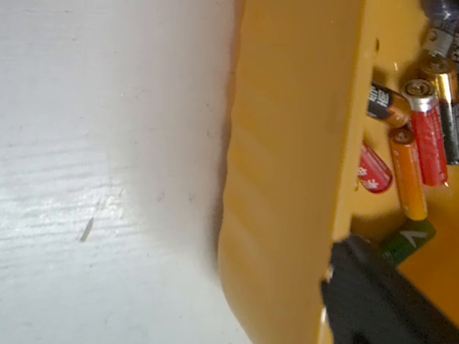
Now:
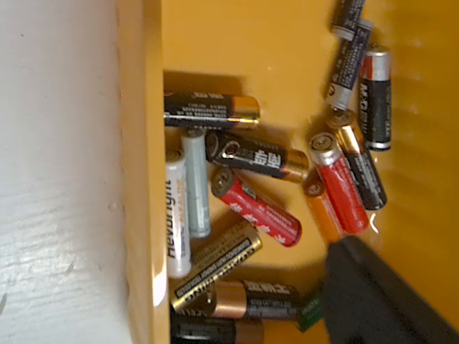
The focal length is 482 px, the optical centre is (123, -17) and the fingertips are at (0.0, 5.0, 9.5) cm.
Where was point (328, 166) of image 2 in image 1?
[423, 113]
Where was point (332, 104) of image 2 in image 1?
[430, 50]
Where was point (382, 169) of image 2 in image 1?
out of view
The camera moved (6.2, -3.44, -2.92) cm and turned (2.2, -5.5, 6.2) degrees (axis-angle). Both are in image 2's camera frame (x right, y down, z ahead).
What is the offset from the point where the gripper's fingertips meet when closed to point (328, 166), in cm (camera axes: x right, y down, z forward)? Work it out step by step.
Match in image 1: (423, 113)
Lens distortion: small
Corrected for the turn = (423, 113) rotated by (-2.2, 5.5, -6.2) degrees = (510, 104)
Disparity in x = 510 - 328 = 182 px
Pixels from centre = 510 - 123 = 387 px
Depth = (focal length * move right - pixels from centre * move ahead) / disparity = (482 * 6.2 - 387 * (-2.92)) / 182 = (2988.4 - (-1130.04)) / 182 = 4118.44 / 182 = 22.6 cm
Right of the camera ≈ 9.6 cm
Down from the camera ≈ 8.0 cm
Offset = (right, down, depth) - fingertips = (9.6, 8.0, 22.6) - (0.0, 5.0, 9.5) = (9.6, 3.0, 13.1) cm
If I closed now, would that point be between the fingertips? no
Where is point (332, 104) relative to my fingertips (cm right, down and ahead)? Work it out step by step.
Match in image 1: (430, 50)
Lens distortion: small
Corrected for the turn = (430, 50) rotated by (-2.2, 5.5, -6.2) degrees = (508, 36)
Disparity in x = 508 - 332 = 176 px
Pixels from centre = 508 - 123 = 385 px
Depth = (focal length * move right - pixels from centre * move ahead) / disparity = (482 * 6.2 - 385 * (-2.92)) / 176 = (2988.4 - (-1124.2)) / 176 = 4112.6 / 176 = 23.4 cm
Right of the camera ≈ 10.1 cm
Down from the camera ≈ 5.5 cm
Offset = (right, down, depth) - fingertips = (10.1, 5.5, 23.4) - (0.0, 5.0, 9.5) = (10.1, 0.5, 13.9) cm
If I closed now, would that point be between the fingertips? no
